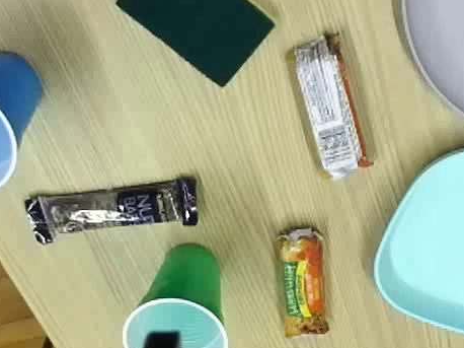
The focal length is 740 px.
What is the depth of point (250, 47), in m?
0.602
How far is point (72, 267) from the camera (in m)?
0.754
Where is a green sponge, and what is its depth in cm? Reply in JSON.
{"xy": [195, 9], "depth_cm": 58.9}
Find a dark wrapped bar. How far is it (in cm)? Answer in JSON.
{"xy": [112, 209], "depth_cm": 68.8}
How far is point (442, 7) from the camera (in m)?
0.586
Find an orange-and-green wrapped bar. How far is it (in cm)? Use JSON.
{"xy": [304, 284], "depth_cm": 71.4}
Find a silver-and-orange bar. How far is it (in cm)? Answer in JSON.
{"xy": [331, 106], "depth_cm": 61.4}
